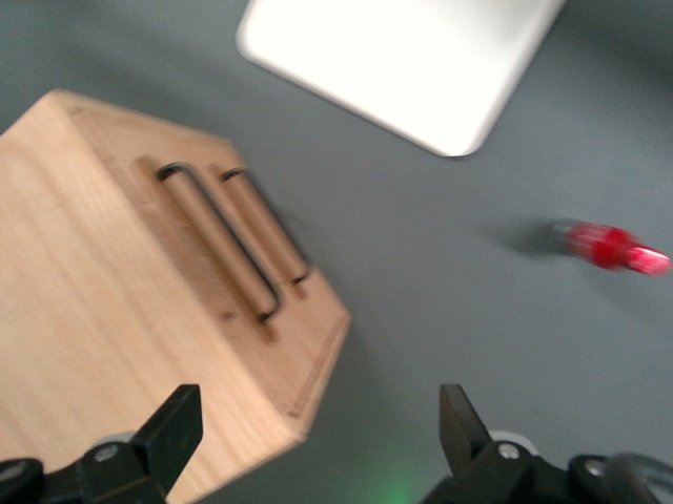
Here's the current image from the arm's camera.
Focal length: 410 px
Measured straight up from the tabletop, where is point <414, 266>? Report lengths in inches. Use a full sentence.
Measured up from the tabletop, point <414, 266> is at 0.0 inches.
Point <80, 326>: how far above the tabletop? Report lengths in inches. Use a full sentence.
Point <80, 326> is 13.5 inches above the tabletop.
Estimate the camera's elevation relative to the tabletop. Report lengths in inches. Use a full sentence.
The camera is 23.8 inches above the tabletop.
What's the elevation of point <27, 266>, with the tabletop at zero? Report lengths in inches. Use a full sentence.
Point <27, 266> is 13.5 inches above the tabletop.
